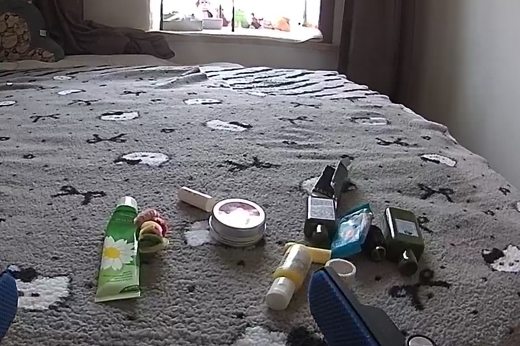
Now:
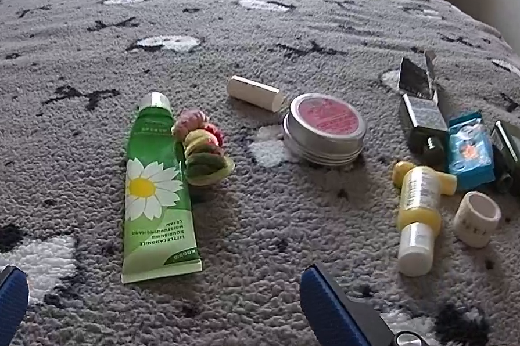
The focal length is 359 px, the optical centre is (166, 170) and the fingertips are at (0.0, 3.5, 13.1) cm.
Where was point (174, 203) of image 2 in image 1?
[129, 262]
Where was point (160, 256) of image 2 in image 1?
[117, 288]
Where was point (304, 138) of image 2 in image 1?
[220, 228]
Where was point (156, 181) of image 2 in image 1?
[121, 249]
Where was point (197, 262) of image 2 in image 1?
[137, 292]
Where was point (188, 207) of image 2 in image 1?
[138, 264]
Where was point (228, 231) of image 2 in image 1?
[159, 279]
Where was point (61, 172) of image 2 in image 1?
[63, 241]
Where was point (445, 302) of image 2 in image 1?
[299, 325]
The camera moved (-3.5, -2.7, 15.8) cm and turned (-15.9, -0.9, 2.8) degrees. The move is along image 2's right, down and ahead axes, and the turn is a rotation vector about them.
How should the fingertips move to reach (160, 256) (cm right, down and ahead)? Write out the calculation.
Match in image 1: (117, 288)
Lens distortion: too large to triangulate
Depth ≈ 19.7 cm
Right of the camera = (x − centre x) × depth ÷ focal length = (160 − 166) × 19.7 ÷ 359 = -0.3 cm
Down from the camera = (y − centre y) × depth ÷ focal length = (256 − 170) × 19.7 ÷ 359 = 4.7 cm
From the fingertips = (right, down, depth) − fingertips = (-0.3, 4.7, 19.7) − (0.0, 3.5, 13.1) = (-0.3, 1.2, 6.6) cm
If I closed now, would that point be between the fingertips? no
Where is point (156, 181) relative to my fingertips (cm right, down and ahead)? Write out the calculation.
Match in image 1: (121, 249)
Lens distortion: too large to triangulate
Depth ≈ 23.7 cm
Right of the camera = (x − centre x) × depth ÷ focal length = (156 − 166) × 23.7 ÷ 359 = -0.7 cm
Down from the camera = (y − centre y) × depth ÷ focal length = (181 − 170) × 23.7 ÷ 359 = 0.7 cm
From the fingertips = (right, down, depth) − fingertips = (-0.7, 0.7, 23.7) − (0.0, 3.5, 13.1) = (-0.7, -2.8, 10.6) cm
If I closed now, would that point be between the fingertips? no
